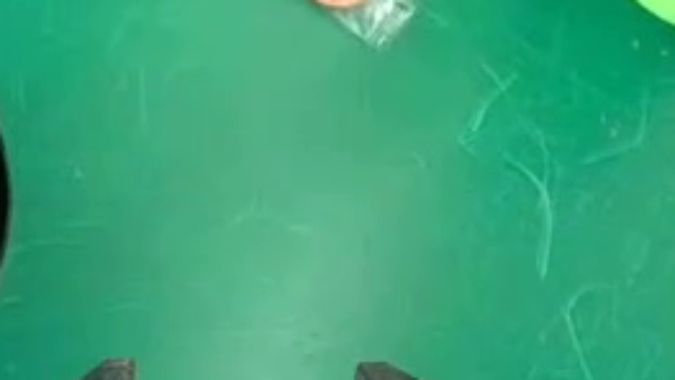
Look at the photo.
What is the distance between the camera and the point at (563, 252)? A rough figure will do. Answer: ~36 cm
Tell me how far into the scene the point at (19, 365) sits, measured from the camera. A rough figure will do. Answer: ~28 cm
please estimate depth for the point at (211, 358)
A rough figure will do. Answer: ~31 cm
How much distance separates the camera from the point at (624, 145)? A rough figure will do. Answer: ~38 cm
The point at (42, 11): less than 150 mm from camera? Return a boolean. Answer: false
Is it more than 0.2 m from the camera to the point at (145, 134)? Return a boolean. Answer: true
